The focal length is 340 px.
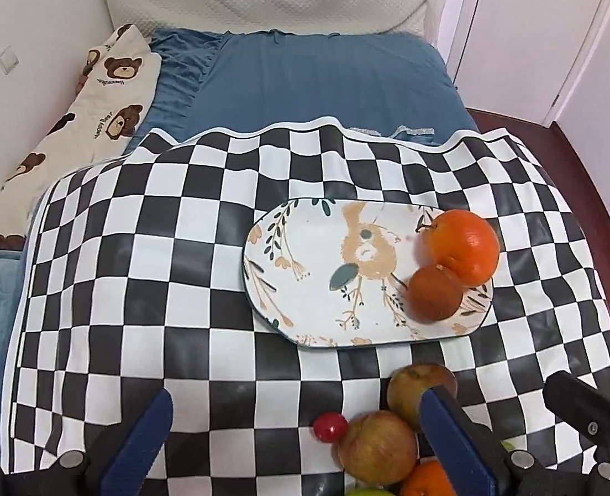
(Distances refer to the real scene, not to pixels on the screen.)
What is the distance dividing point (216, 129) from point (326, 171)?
0.160m

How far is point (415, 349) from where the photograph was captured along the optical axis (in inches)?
12.26

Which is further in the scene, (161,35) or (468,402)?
(161,35)

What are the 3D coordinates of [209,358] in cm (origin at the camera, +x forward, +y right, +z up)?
(26.3, -8.0, -9.1)

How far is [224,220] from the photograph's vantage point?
0.327 m

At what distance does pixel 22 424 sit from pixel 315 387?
333 mm

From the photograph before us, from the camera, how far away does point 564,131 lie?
171.9 cm

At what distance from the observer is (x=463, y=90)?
173.4cm

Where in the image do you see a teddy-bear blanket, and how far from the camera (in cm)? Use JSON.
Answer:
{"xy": [88, 100], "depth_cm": 97.6}

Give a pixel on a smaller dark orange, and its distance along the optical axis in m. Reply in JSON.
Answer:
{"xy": [435, 294], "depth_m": 0.300}

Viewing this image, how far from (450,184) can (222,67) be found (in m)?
1.119

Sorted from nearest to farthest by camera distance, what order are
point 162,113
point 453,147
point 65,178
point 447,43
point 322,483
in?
1. point 322,483
2. point 65,178
3. point 453,147
4. point 162,113
5. point 447,43

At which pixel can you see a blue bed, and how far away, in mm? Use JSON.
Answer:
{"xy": [309, 78], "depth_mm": 1120}

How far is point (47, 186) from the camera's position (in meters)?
0.767

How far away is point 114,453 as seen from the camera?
2.57 inches

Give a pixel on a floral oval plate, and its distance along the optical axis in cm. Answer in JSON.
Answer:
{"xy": [320, 272], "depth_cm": 33.9}

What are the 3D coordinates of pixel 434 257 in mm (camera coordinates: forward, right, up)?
(337, 135, -8)

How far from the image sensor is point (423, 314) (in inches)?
12.22

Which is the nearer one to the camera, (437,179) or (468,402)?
(468,402)

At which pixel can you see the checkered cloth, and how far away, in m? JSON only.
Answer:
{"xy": [182, 277], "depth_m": 0.294}

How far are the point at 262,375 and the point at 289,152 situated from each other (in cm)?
25.4

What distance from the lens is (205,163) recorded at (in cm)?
34.8
